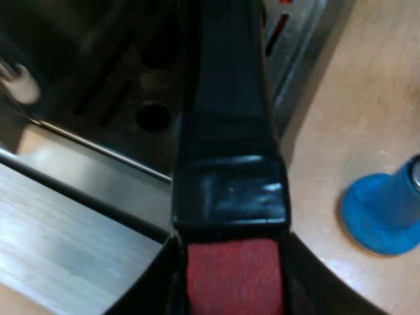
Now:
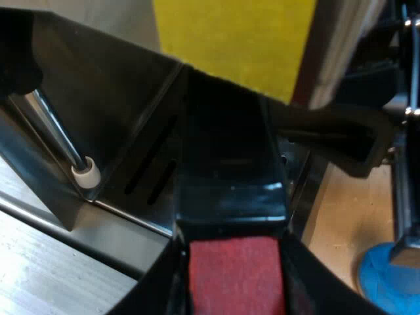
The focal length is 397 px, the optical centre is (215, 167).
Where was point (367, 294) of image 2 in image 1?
[350, 229]
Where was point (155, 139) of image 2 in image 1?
[112, 56]
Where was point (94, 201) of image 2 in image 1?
[40, 123]
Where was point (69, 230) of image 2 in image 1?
[13, 153]
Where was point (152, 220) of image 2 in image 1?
[105, 143]
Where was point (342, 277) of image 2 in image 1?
[324, 212]
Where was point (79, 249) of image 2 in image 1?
[24, 174]
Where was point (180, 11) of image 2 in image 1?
out of view
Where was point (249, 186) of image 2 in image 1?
moved
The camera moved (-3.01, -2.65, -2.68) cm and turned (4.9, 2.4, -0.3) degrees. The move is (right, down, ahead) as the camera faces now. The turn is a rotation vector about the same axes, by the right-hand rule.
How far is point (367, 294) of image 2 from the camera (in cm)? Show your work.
Same point in image 1: (350, 229)
Lens distortion: small
Without the rotation = (350, 229) rotated by (-4.9, -2.4, 0.3) degrees = (333, 264)
Parallax in x = 333 - 367 = -34 px
Pixels from centre = 333 - 215 = 118 px
Depth = (focal length · move right - pixels from centre · move ahead) / parallax = (397 · (-3.01) - 118 · (-2.68)) / (-34) = (-1194.97 - (-316.24)) / (-34) = -878.73 / (-34) = 25.8 cm
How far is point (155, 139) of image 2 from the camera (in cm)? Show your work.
Same point in image 1: (112, 56)
Lens distortion: small
Without the rotation = (112, 56) rotated by (-4.9, -2.4, 0.3) degrees = (97, 90)
Parallax in x = 97 - 155 = -58 px
Pixels from centre = 97 - 215 = -118 px
Depth = (focal length · move right - pixels from centre · move ahead) / parallax = (397 · (-3.01) - (-118) · (-2.68)) / (-58) = (-1194.97 - 316.24) / (-58) = -1511.21 / (-58) = 26.1 cm
